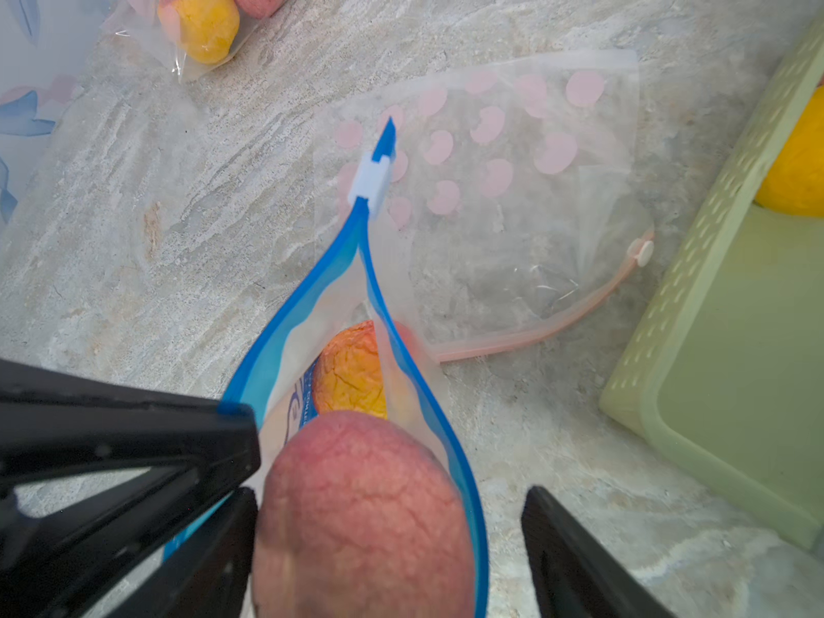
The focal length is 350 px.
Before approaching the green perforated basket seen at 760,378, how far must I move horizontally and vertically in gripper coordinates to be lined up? The alignment correction needed for the green perforated basket seen at 760,378 in the tool frame is 8.5 in right and 1.5 in down.
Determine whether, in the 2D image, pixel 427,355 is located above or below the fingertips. Pixel 427,355 appears above the fingertips in the 2D image.
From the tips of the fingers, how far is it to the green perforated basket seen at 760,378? The fingertips are 9.6 in from the green perforated basket seen at 760,378.
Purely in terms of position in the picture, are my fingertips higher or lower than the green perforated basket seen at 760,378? The fingertips are lower in the picture.
